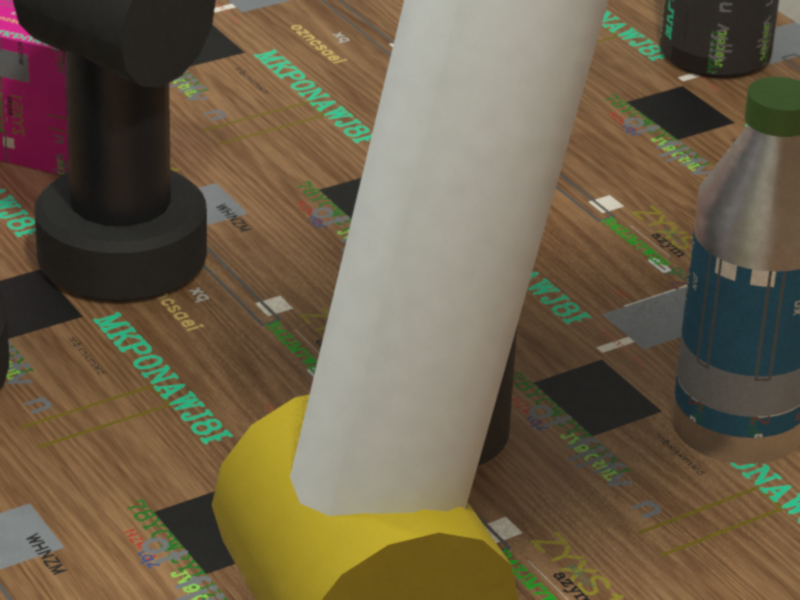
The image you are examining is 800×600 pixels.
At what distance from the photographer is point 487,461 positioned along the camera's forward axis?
45.61 inches

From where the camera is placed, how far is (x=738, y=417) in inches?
45.29

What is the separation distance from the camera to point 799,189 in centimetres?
109.6

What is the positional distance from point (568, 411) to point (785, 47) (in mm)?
403

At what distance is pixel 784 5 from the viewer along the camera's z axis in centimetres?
341.7

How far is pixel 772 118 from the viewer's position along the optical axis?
1084mm

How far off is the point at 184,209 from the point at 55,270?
0.071 meters

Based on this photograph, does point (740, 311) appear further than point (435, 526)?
Yes

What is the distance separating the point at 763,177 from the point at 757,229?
0.074 ft

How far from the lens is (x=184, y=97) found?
1432 mm

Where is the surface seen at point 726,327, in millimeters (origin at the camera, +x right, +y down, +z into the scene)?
(145, 12, 1128)

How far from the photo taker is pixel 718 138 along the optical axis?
1415mm

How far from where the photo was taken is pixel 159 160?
124.3 cm

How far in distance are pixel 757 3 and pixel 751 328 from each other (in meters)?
0.374

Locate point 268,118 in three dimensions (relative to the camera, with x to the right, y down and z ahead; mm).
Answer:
(-73, -101, 1416)

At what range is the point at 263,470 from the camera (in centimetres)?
91.1

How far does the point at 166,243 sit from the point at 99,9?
5.17 inches

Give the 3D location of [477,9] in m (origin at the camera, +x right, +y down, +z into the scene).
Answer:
(0.024, -0.090, 0.785)

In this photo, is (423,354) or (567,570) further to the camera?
(567,570)

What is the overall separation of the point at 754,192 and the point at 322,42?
1.496 ft

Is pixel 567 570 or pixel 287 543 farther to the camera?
pixel 567 570
